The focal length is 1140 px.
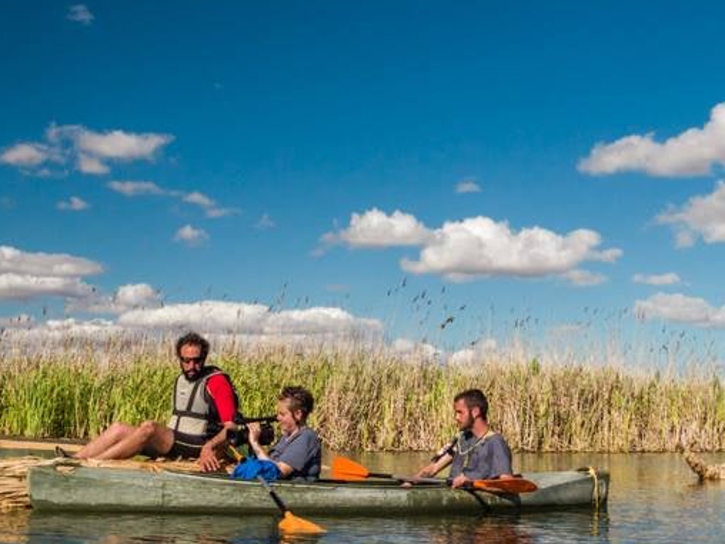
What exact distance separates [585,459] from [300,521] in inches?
486

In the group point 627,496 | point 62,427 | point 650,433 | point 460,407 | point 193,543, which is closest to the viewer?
point 193,543

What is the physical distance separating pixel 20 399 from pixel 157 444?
932 centimetres

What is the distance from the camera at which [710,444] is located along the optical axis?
79.1 ft

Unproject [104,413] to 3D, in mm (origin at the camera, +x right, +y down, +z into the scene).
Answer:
(-4486, 2468, 19939)

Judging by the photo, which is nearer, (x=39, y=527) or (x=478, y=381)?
(x=39, y=527)

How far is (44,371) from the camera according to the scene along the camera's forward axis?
20.3m

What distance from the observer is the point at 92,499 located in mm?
10258

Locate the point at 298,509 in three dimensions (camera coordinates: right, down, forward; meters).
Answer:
(-0.60, 2.23, 10.75)

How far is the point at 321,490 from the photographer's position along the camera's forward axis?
10792 millimetres

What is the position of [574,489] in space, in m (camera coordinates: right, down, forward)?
(2.25, 2.31, 12.17)

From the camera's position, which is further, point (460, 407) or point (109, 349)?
point (109, 349)

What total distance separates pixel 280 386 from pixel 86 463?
415 inches

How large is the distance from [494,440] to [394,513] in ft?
4.66

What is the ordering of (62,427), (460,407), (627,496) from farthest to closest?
1. (62,427)
2. (627,496)
3. (460,407)

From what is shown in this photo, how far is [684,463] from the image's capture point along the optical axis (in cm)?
2098

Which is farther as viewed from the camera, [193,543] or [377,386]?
[377,386]

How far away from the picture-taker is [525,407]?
2287cm

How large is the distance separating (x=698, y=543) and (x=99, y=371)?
42.7ft

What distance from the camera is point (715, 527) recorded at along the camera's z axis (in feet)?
36.3

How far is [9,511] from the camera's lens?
33.7 ft

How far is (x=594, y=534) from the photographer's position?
10439mm

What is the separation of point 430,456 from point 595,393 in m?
4.91
